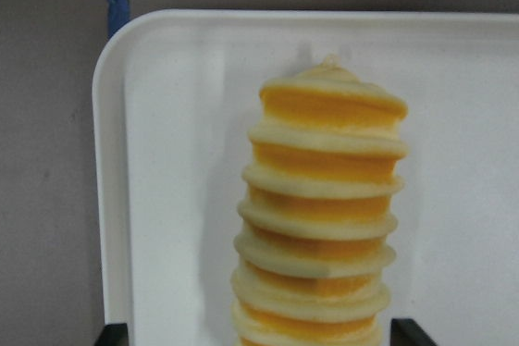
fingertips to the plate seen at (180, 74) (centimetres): 11
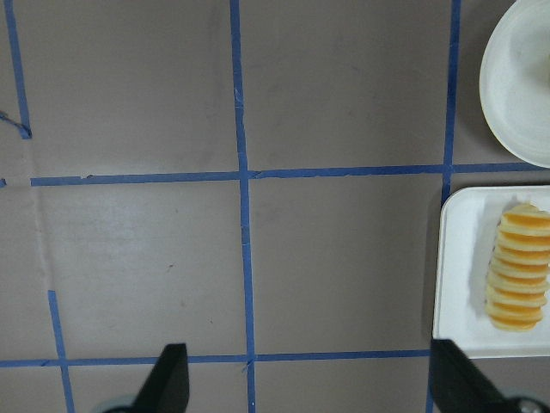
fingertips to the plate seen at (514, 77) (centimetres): 42
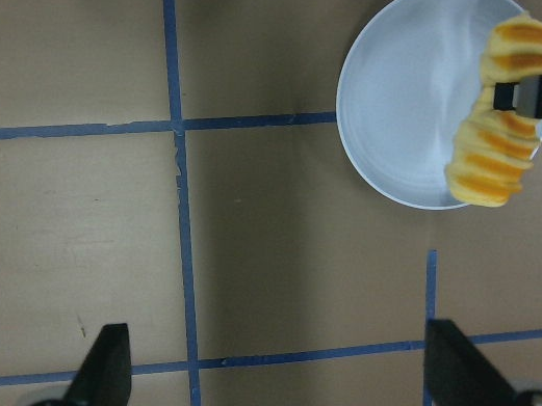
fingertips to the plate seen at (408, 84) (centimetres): 34
